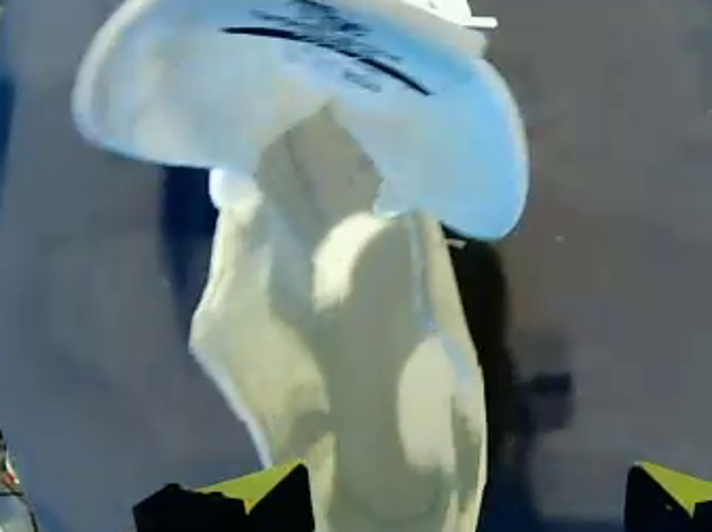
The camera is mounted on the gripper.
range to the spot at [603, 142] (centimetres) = 19.3
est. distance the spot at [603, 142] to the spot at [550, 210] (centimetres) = 4.7
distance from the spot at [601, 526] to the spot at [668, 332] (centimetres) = 12.3
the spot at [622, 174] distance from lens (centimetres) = 19.1
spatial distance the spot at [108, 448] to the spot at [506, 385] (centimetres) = 25.9
